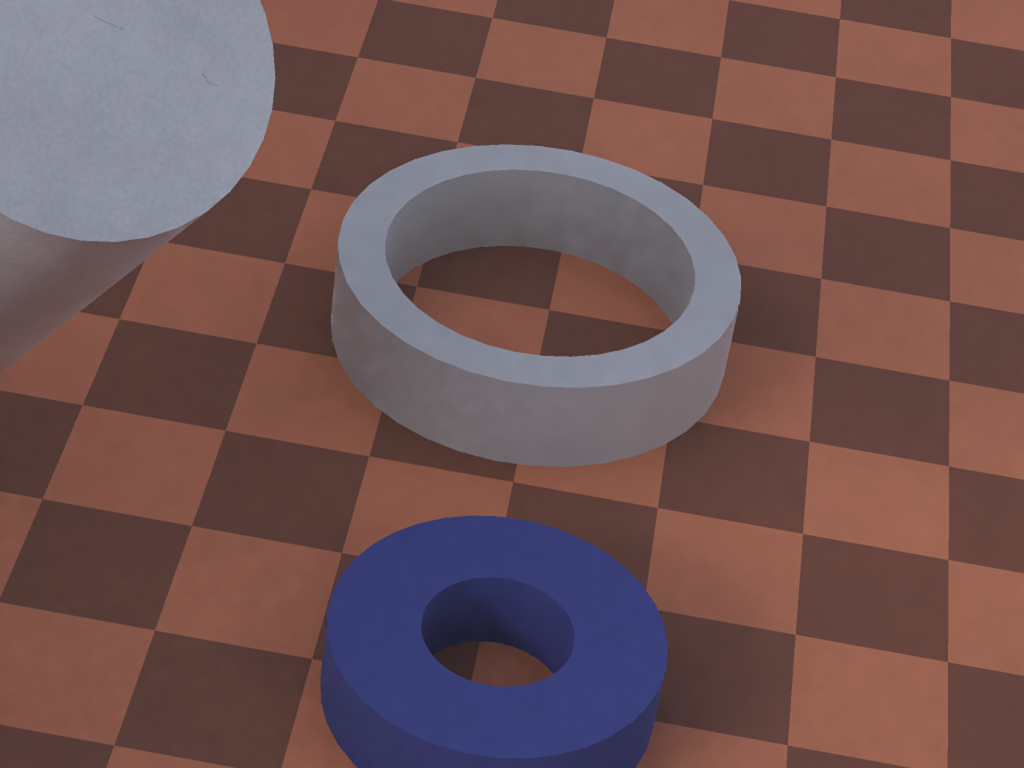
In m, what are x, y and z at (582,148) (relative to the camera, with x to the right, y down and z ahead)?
(0.019, -0.065, 0.714)

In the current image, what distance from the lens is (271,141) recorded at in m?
0.699

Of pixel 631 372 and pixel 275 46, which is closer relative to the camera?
pixel 631 372

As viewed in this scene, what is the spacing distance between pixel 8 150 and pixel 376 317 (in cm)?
19.2

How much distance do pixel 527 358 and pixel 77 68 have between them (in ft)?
0.628

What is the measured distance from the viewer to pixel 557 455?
0.606m

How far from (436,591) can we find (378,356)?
0.276 ft

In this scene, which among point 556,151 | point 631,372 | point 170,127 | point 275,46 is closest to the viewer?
point 170,127

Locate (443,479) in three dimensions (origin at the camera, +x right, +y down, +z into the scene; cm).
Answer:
(-1.6, 2.2, 60.0)

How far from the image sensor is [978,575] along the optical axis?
1.954 feet

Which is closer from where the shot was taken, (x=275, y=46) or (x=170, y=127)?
(x=170, y=127)

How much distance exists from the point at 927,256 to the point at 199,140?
0.304 meters

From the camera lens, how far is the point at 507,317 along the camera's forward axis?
2.134 feet

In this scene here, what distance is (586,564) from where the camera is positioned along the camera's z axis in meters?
0.555

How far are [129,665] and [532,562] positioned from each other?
0.087 meters

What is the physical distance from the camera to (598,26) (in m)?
0.766

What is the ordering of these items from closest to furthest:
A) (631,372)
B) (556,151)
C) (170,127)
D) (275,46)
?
(170,127), (631,372), (556,151), (275,46)

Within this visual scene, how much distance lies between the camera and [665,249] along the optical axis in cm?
65.2

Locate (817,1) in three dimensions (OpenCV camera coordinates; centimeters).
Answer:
(9.3, -11.7, 79.2)

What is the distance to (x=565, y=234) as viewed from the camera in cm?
67.1

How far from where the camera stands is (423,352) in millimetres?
597

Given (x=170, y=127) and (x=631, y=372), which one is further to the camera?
(x=631, y=372)
